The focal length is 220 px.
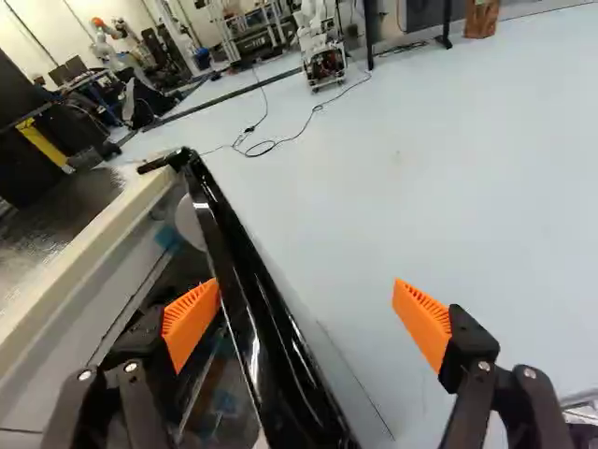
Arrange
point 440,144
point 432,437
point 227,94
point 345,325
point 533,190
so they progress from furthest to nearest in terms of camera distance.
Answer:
1. point 227,94
2. point 440,144
3. point 533,190
4. point 345,325
5. point 432,437

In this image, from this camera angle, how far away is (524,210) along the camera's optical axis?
1.040 metres

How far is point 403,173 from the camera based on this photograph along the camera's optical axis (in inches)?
56.61

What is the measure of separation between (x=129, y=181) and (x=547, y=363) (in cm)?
120.5

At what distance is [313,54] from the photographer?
2.831 meters

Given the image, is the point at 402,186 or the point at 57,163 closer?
the point at 402,186

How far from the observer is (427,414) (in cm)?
65.9

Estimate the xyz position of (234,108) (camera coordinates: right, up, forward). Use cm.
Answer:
(-115.9, 195.1, 348.3)

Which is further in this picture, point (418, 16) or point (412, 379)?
point (418, 16)

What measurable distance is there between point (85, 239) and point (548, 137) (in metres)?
2.093

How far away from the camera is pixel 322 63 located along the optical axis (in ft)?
9.372

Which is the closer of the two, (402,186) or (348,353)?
(348,353)

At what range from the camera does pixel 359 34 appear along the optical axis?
122.77 inches

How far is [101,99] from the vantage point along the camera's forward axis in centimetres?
478.2

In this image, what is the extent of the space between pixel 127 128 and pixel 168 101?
1.047 m

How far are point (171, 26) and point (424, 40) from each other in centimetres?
674.5

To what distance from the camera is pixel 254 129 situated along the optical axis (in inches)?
105.18

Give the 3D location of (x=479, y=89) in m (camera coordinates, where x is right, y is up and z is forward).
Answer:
(1.452, 1.220, 1.850)

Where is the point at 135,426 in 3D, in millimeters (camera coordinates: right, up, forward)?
(-63, -71, 79)

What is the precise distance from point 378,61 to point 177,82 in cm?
621.0

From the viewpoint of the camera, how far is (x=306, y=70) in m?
2.888

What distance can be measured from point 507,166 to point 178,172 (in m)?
1.625

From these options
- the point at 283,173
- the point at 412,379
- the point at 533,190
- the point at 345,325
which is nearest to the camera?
the point at 412,379
